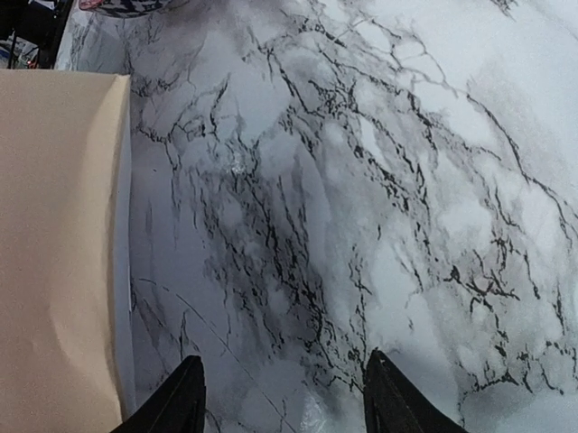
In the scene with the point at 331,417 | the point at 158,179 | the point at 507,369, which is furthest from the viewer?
the point at 158,179

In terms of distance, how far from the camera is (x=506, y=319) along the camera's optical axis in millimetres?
78

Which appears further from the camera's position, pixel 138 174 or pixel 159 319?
pixel 138 174

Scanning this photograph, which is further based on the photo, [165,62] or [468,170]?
[165,62]

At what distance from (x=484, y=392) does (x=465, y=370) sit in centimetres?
1.2

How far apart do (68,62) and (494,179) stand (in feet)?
1.319

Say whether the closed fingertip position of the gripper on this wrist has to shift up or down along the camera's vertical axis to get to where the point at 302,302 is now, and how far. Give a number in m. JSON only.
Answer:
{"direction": "up", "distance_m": 0.020}

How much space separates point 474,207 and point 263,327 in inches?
3.50

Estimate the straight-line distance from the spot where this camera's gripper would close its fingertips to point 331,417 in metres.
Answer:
0.031

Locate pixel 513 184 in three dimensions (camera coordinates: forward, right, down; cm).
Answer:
(8.2, 7.6, -1.0)

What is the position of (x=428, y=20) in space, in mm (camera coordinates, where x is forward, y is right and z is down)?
(101, 60, -79)

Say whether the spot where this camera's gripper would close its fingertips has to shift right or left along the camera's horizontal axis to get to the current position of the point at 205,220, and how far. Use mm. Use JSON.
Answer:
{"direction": "left", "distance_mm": 35}

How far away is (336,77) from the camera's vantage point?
11.7cm

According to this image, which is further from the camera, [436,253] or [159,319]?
[159,319]

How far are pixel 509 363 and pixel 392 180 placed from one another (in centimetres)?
7.5

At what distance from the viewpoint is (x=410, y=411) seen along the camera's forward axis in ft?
0.193

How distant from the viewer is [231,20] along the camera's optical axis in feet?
0.491

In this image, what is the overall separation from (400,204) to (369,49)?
0.213ft

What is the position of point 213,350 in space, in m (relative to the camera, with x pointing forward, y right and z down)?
(0.126, -0.030, 0.060)

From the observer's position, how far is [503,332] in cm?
7.8

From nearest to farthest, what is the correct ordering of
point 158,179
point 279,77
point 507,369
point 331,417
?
point 507,369 → point 331,417 → point 279,77 → point 158,179

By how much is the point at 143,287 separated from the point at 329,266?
102mm

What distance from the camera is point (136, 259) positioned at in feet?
0.514

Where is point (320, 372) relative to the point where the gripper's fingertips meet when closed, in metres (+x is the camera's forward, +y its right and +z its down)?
(0.011, 0.013, 0.006)

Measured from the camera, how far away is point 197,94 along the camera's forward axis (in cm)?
15.1

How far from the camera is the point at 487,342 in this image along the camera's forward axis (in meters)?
0.080

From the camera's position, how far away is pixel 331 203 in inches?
4.37
